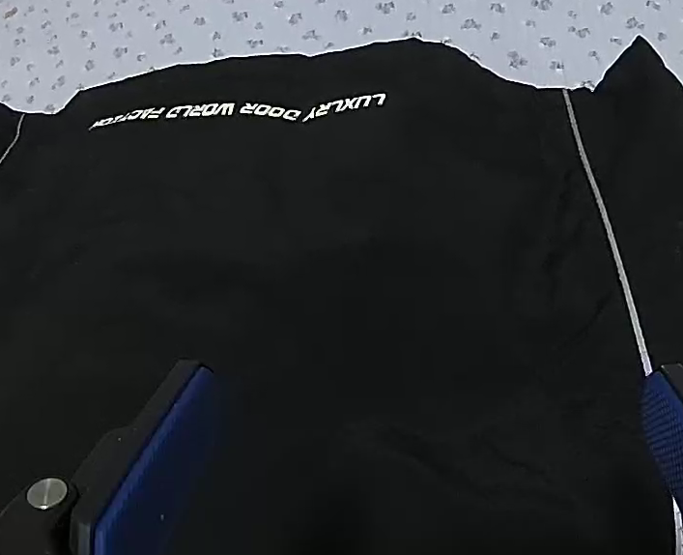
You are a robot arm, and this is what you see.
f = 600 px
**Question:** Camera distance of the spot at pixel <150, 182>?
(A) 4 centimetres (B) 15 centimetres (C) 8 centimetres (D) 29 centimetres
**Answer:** D

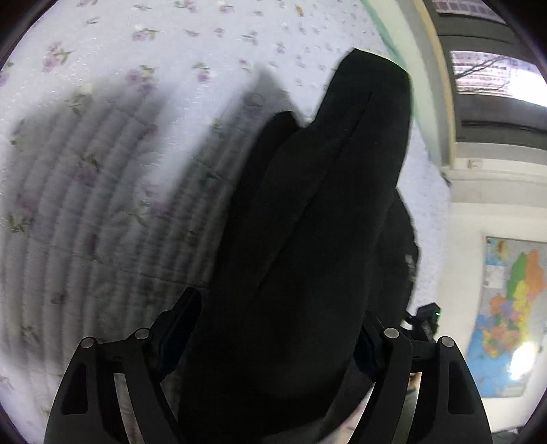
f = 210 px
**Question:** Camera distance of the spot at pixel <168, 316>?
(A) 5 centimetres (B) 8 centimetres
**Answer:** B

